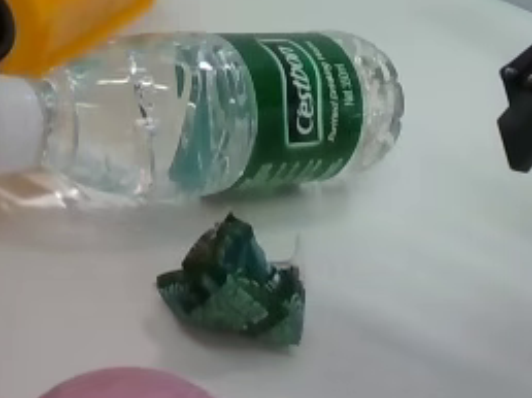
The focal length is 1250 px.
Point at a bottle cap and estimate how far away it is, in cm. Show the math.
Position in the image: (9, 147)
Edge pixels: (2, 174), (28, 81)
Apparent size = √((28 - 2)² + (174 - 81)²) = 97 px
Real size ≈ 3.1 cm
Depth = focal length · real size / apparent size = 1250 · 3.1 / 97 = 39.9 cm
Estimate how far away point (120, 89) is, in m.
0.428
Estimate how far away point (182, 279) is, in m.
0.399
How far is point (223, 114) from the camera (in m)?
0.438
